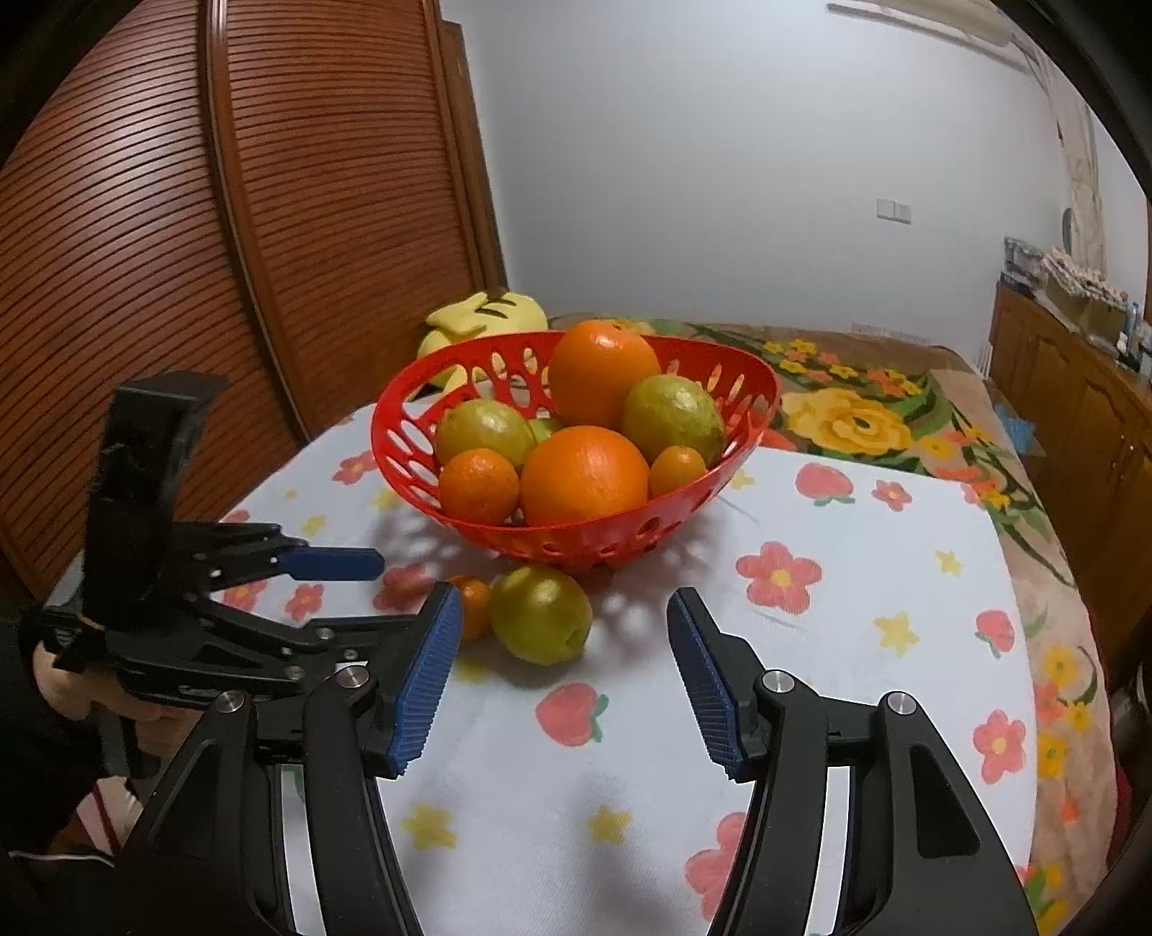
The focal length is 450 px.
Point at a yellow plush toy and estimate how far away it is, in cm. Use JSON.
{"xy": [486, 313], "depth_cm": 109.2}
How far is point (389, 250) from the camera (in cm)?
90.7
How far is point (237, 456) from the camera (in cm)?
69.8
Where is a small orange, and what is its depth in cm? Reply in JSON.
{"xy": [597, 362], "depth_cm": 27.8}
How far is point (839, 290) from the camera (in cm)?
155.4
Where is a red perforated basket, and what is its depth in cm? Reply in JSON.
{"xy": [513, 362], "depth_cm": 34.9}
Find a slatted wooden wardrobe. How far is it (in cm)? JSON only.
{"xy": [237, 193], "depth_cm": 51.2}
